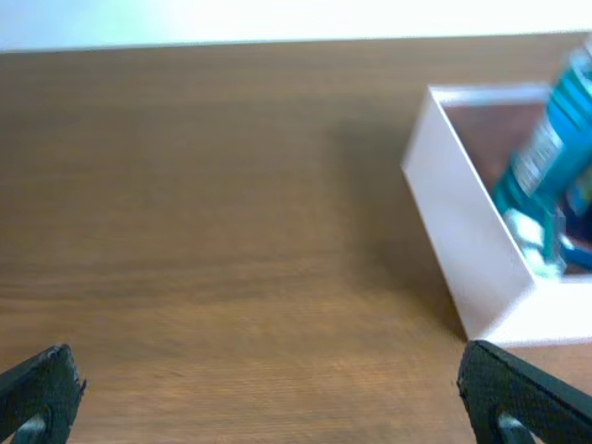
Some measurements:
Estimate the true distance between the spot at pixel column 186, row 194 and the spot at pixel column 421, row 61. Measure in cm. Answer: 38.3 cm
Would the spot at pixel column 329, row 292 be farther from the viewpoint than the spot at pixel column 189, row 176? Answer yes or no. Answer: no
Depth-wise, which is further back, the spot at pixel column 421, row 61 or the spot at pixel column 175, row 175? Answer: the spot at pixel column 421, row 61
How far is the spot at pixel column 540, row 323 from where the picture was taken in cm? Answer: 27.3 cm
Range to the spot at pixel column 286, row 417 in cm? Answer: 26.2 cm
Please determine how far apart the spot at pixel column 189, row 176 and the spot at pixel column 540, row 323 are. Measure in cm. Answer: 32.0 cm
